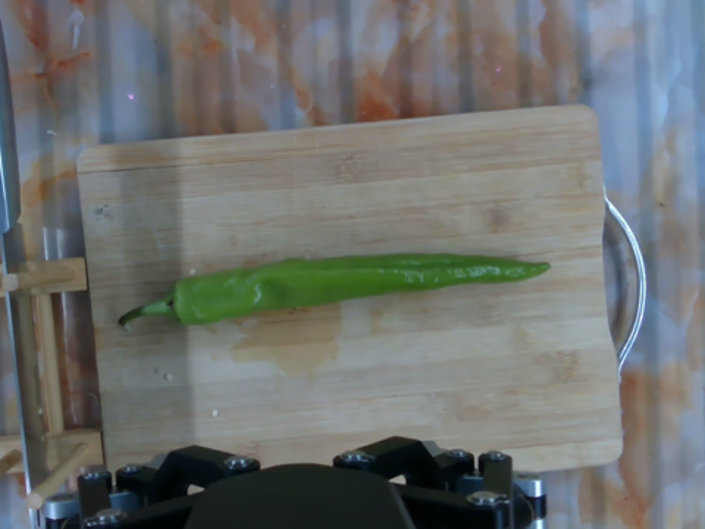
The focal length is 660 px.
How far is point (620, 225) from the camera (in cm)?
44.7
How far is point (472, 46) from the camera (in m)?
0.449
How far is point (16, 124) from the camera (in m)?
0.442
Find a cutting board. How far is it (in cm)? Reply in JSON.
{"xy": [470, 366], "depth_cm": 43.6}
